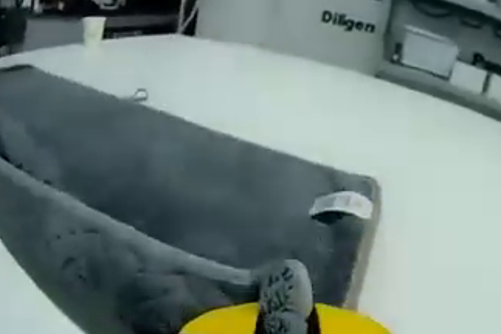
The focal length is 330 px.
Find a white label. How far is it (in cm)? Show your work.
Pixel: (346, 202)
Opposite edges: (314, 203), (373, 205)
Apparent size = √((373 − 314)² + (205 − 203)²) = 59 px
Physical size ≈ 4.8 cm
Distance from the camera = focal length × physical size / apparent size = 330 × 4.8 / 59 = 26.8 cm
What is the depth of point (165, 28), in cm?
269.2
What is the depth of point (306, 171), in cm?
31.9
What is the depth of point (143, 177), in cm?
25.7
